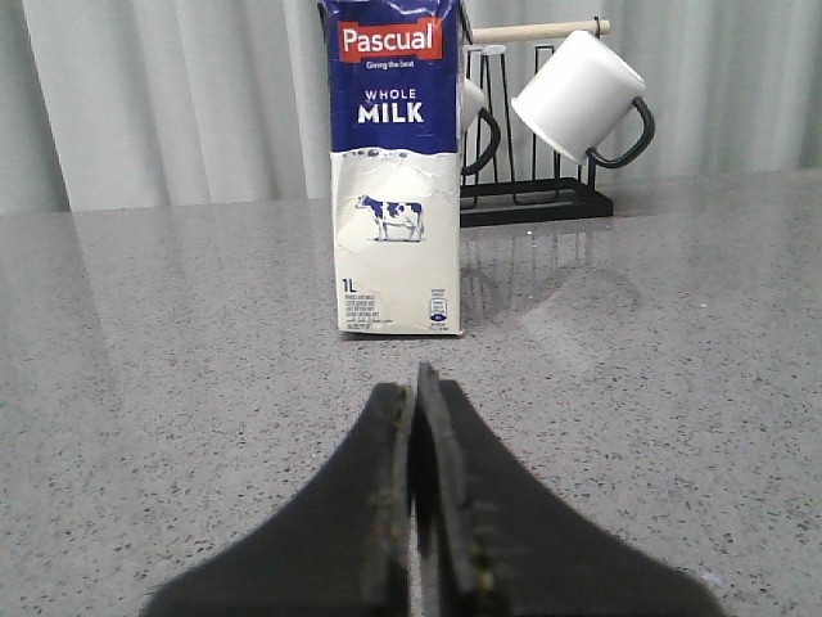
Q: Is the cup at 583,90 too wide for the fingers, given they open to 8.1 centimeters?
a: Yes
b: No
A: a: Yes
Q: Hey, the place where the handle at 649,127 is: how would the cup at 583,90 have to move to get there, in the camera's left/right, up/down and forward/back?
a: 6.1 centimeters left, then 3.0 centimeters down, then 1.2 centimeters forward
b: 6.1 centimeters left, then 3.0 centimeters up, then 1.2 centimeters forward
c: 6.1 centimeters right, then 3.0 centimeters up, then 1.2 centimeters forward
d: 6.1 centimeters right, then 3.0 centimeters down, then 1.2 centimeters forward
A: d: 6.1 centimeters right, then 3.0 centimeters down, then 1.2 centimeters forward
